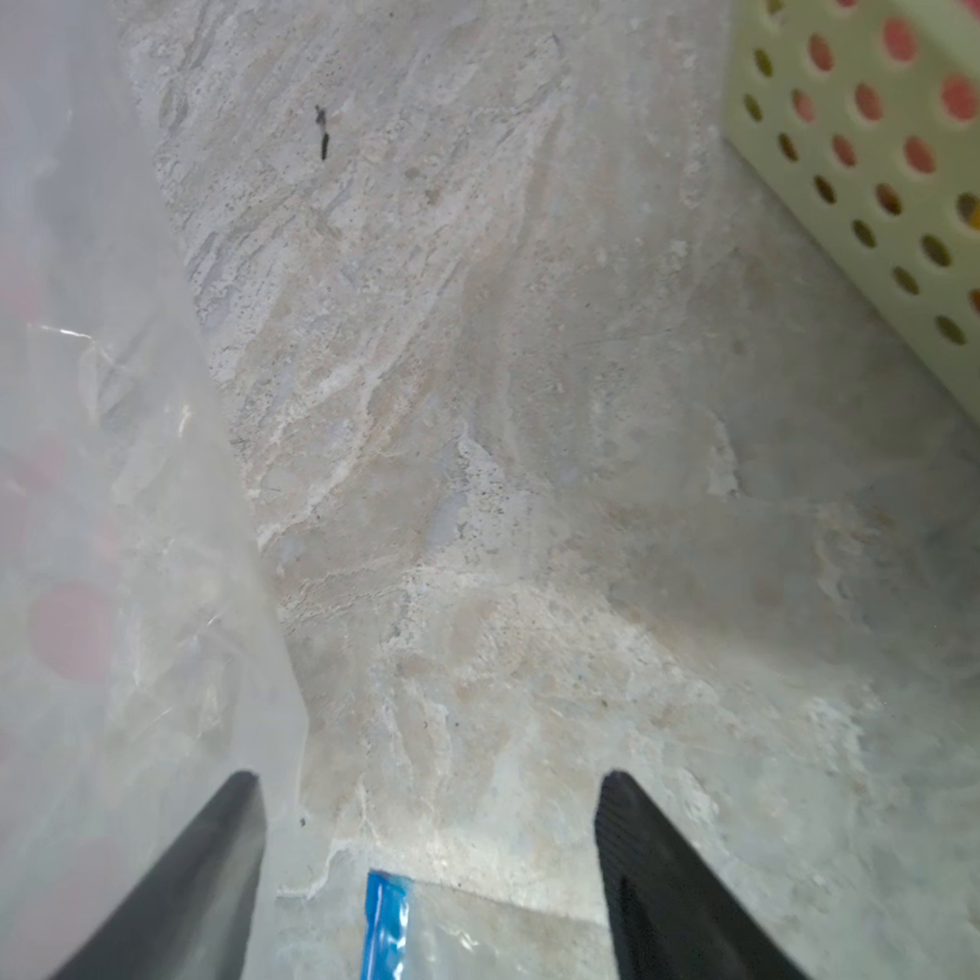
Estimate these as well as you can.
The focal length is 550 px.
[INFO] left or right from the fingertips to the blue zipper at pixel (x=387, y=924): left
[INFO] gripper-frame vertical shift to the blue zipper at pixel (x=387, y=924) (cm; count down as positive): 12.2
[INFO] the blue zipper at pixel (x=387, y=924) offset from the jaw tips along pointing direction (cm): 4.5
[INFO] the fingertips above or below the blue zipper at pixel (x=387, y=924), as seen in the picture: above
